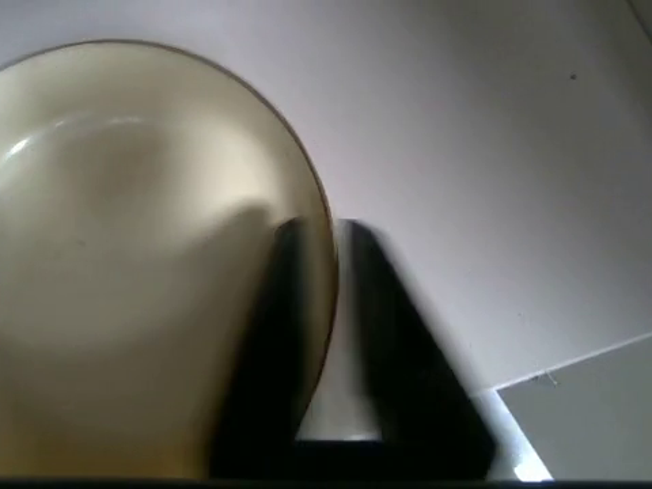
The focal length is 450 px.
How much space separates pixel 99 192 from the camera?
0.161 metres

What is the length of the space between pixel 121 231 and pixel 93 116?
0.154ft

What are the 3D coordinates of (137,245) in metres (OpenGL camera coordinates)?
(-0.069, 0.000, -0.157)

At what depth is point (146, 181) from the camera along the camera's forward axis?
16.2cm

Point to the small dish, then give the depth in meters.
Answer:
(78, 258), 0.156 meters

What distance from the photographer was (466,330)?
16.2cm

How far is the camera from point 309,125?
0.177m

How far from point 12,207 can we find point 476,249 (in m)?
0.172

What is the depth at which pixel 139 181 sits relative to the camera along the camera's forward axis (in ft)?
0.530

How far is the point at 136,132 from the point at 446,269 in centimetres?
12.7

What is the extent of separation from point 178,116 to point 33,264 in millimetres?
76

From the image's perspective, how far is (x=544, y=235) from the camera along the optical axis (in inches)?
6.58

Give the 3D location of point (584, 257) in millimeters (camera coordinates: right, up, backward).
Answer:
(93, -5, -166)

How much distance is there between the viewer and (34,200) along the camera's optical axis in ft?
0.520

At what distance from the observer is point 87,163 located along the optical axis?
16.3 centimetres
